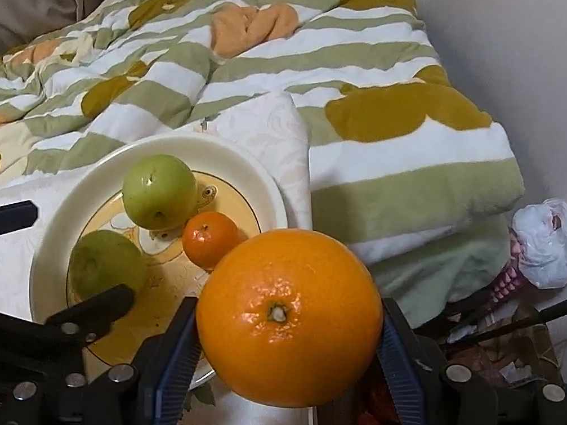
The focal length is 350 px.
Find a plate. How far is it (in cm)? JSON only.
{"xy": [237, 186], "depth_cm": 25.5}
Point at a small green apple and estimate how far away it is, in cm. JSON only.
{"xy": [159, 186], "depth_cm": 21.4}
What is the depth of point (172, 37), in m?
0.760
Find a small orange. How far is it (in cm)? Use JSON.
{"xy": [209, 236], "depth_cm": 20.7}
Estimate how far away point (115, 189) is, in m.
0.270
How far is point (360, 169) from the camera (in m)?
0.410
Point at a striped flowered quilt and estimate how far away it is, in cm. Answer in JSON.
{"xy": [406, 160], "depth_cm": 39.2}
